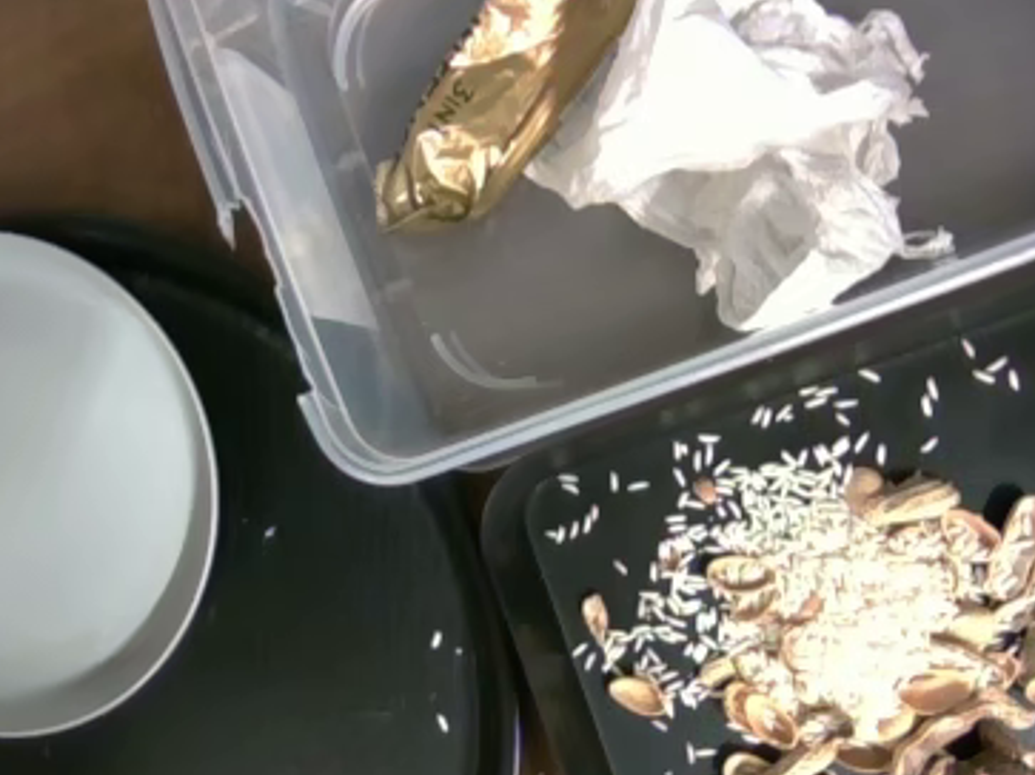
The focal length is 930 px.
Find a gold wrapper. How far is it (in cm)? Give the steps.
Position in the image: (491, 115)
Edge pixels: (449, 62), (552, 134)
Apparent span = √((552 − 449)² + (134 − 62)²) = 126 px
Actual span ≈ 3.9 cm
Depth = focal length × actual span ÷ apparent span = 930 × 3.9 ÷ 126 = 28.8 cm
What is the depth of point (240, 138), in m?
0.240
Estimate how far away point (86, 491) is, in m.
0.354
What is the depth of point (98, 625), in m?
0.358
